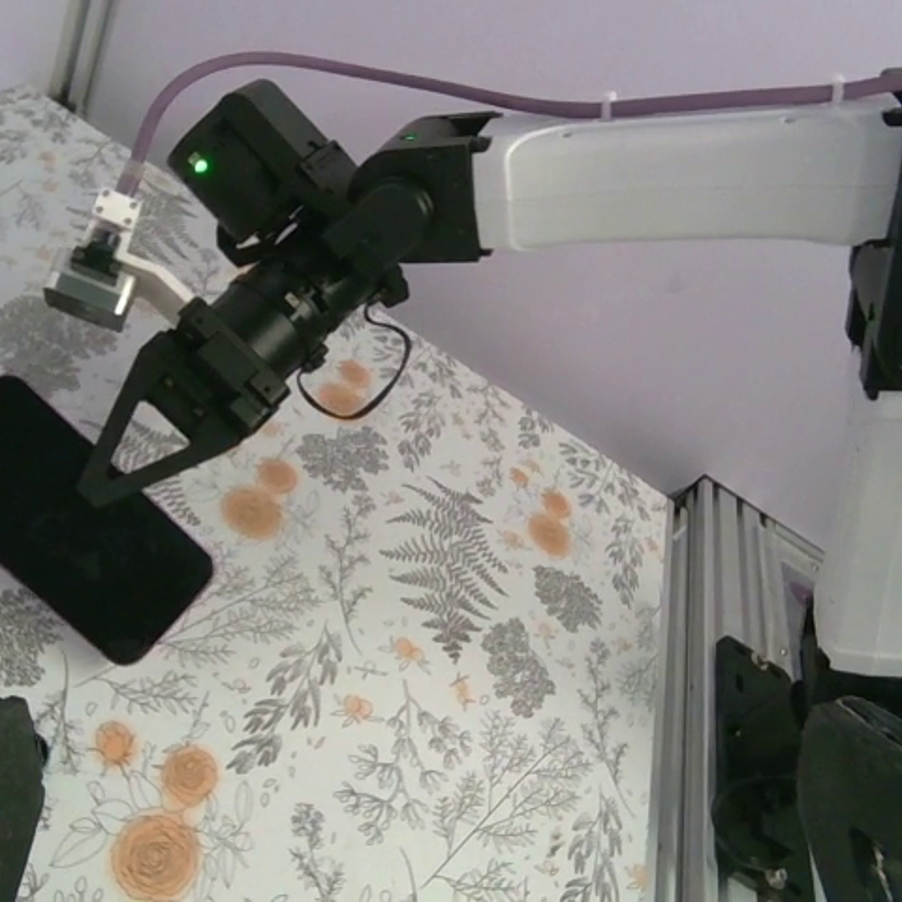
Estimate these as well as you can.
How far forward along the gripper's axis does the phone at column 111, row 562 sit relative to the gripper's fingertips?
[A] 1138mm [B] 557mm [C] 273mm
[C] 273mm
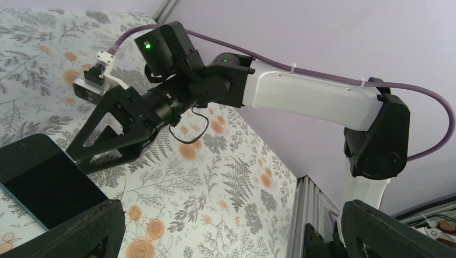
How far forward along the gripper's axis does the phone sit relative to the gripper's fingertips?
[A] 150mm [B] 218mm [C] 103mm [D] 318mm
[A] 150mm
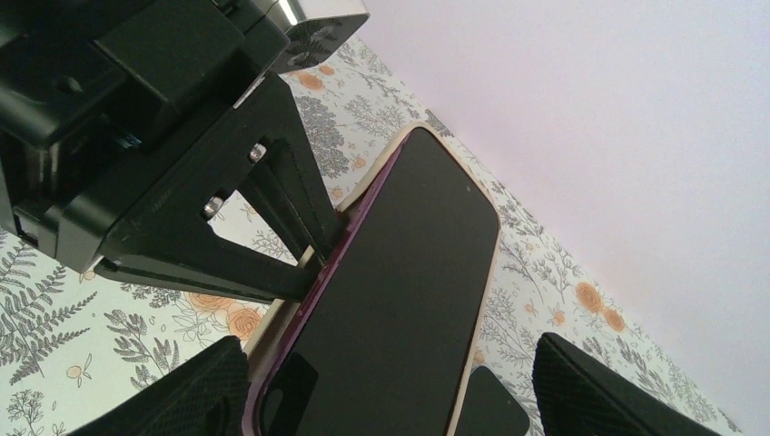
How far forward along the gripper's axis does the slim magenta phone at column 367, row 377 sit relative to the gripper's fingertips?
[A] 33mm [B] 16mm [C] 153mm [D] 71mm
[B] 16mm
